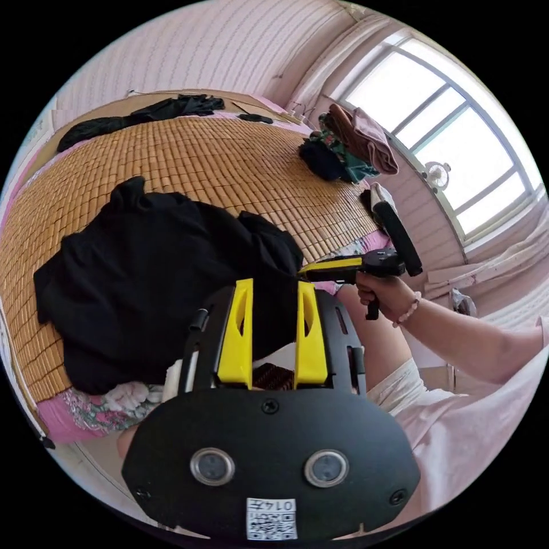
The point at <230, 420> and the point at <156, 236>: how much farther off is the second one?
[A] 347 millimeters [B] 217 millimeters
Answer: B
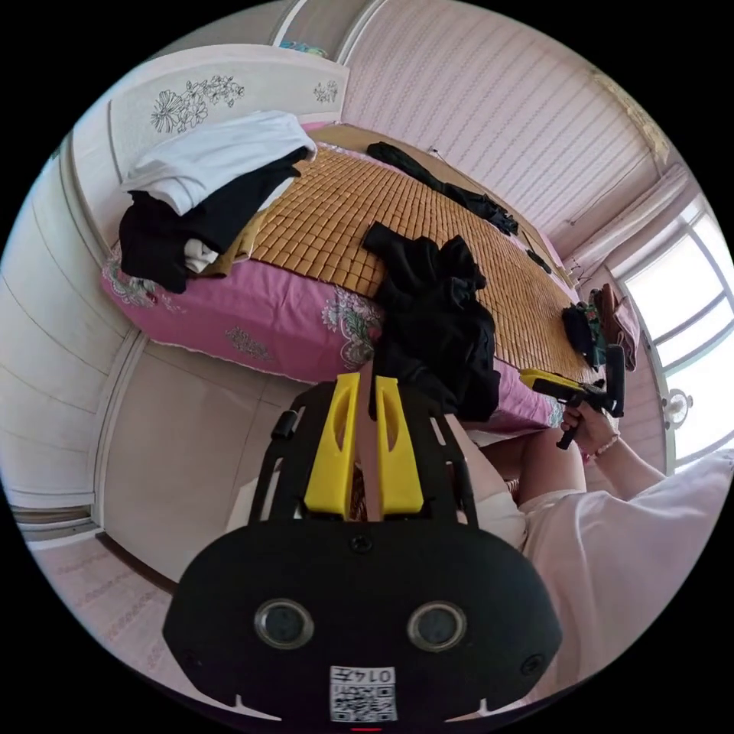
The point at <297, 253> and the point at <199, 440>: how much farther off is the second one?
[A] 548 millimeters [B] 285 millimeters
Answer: B
